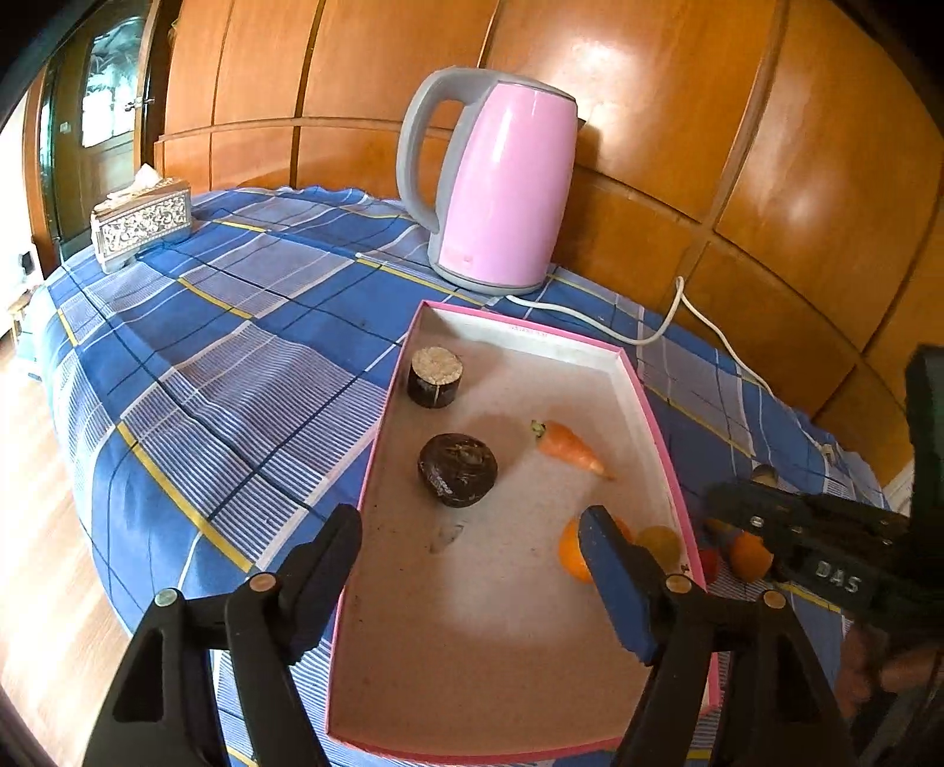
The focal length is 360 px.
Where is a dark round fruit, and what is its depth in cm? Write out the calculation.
Position in the image: (457, 467)
Endpoints: (429, 439), (484, 495)
Apparent span = √((484 - 429)² + (495 - 439)²) = 78 px
Real span ≈ 4.2 cm
Depth = focal length · real span / apparent span = 360 · 4.2 / 78 = 19.4 cm
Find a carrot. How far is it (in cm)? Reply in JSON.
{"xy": [555, 441], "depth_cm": 22.8}
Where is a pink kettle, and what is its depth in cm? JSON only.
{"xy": [493, 225], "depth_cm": 33.0}
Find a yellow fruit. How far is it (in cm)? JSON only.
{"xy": [660, 539], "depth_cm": 18.3}
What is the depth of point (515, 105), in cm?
24.6
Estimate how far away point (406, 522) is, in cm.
18.4
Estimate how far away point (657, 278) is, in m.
0.465
